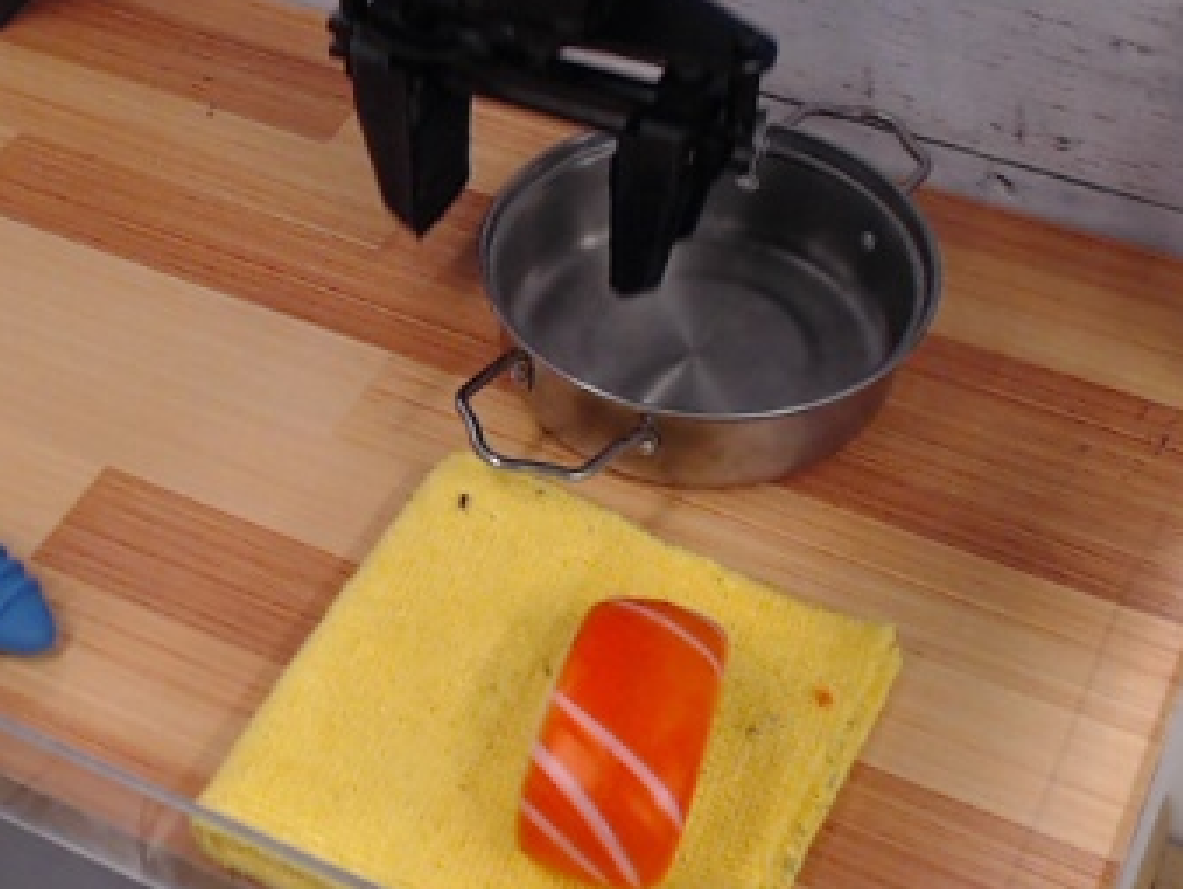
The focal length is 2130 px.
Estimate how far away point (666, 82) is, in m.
0.439
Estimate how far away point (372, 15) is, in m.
0.464
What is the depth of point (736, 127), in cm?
43.9
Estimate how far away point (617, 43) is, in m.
0.431
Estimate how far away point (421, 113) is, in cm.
47.3
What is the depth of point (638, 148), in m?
0.440
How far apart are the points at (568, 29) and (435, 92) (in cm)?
5.1
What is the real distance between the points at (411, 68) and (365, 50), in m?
0.011
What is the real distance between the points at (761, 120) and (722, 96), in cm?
1.3
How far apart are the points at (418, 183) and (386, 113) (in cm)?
2.2
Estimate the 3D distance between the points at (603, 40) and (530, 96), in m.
0.030
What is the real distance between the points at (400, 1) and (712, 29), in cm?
7.1
